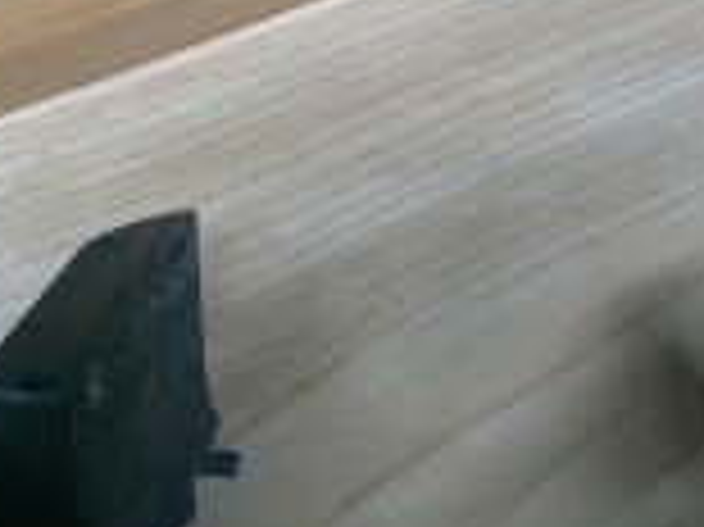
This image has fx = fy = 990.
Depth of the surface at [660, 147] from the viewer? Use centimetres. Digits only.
12.2
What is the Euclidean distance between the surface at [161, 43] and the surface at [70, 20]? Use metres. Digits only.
0.012
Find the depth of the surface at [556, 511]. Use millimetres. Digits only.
101
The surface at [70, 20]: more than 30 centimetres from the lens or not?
no
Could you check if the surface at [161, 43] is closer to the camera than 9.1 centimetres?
no
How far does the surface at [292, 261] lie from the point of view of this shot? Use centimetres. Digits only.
11.6
